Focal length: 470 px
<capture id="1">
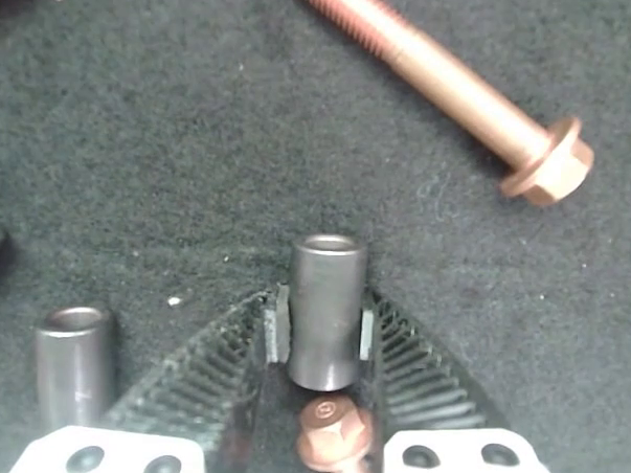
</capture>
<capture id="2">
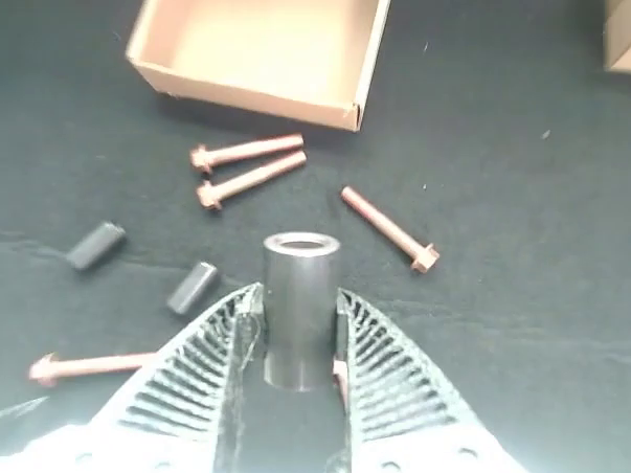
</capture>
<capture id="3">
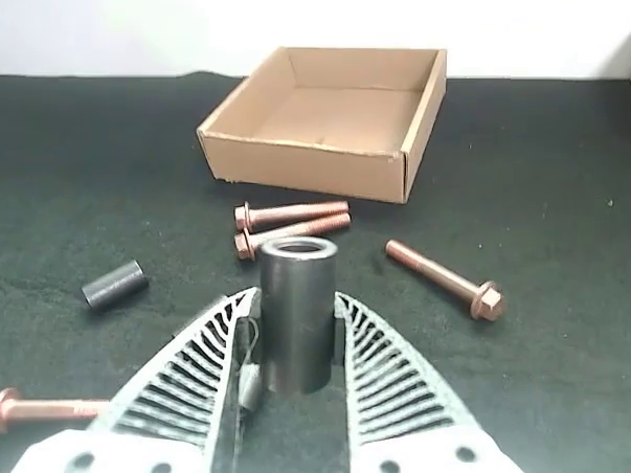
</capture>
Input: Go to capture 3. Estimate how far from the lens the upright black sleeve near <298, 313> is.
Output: approximately 11.9 cm
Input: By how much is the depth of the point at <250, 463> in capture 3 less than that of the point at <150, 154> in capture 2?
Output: 12.7 cm
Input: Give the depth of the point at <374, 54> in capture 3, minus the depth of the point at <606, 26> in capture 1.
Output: 32.2 cm
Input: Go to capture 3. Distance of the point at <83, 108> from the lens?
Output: approximately 50.0 cm
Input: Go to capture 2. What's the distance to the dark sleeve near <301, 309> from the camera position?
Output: approximately 12.3 cm
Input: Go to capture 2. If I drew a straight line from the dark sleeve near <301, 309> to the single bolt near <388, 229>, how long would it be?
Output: approximately 18.5 cm
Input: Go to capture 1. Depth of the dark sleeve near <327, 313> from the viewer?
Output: approximately 10.7 cm
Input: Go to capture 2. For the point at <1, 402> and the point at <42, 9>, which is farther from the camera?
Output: the point at <42, 9>
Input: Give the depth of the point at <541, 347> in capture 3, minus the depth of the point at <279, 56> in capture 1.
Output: 12.1 cm
